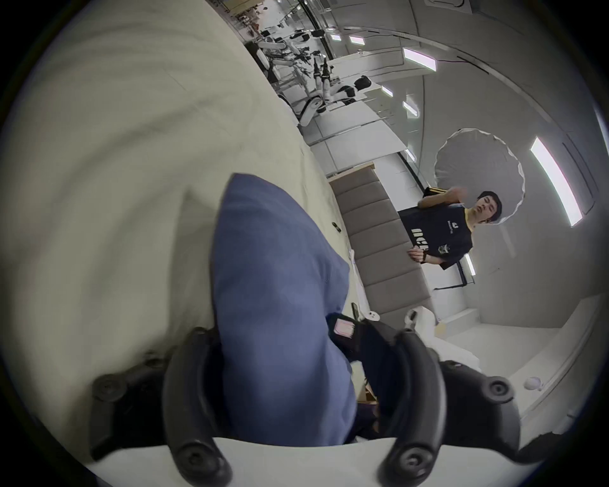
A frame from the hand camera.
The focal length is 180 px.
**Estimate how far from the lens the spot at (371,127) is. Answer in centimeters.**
approx. 274.1 cm

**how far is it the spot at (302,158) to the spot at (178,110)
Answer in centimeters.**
approx. 49.6 cm

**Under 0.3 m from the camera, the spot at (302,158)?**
no

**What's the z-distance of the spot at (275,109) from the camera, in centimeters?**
approx. 44.0 cm

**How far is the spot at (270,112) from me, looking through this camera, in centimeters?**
approx. 37.0 cm

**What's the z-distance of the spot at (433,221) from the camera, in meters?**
approx. 0.927 m

